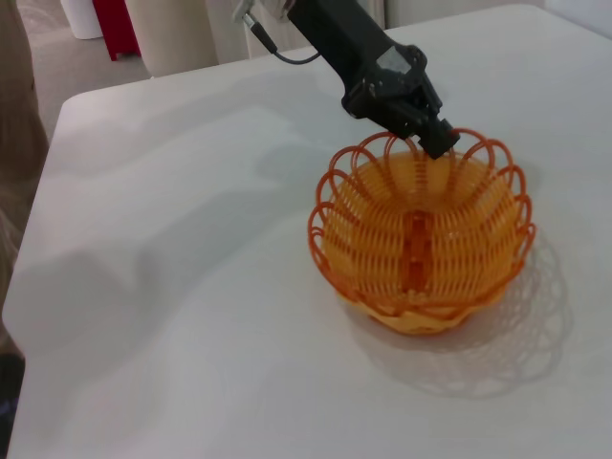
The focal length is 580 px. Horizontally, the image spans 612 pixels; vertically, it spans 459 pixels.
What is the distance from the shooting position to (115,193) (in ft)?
1.554

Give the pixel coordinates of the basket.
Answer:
(421,249)

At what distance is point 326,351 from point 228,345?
0.181 feet

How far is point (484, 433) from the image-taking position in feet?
0.839

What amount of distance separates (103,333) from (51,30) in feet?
9.667

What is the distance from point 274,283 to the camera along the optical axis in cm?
35.6

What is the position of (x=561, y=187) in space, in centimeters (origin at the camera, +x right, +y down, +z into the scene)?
(17.0, -2.9, 39.7)

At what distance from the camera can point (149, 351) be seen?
324 mm

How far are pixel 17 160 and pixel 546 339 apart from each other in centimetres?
70.4

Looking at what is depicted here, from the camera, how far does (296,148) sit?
49.6 centimetres

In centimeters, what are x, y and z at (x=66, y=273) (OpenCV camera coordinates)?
(-16.6, 2.8, 39.3)

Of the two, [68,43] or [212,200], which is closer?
[212,200]

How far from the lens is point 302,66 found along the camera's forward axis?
25.80 inches

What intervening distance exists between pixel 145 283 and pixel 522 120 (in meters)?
0.325

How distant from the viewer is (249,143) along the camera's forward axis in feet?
1.689

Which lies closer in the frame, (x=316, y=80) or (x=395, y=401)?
(x=395, y=401)

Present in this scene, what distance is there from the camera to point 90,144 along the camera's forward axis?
55.8 centimetres
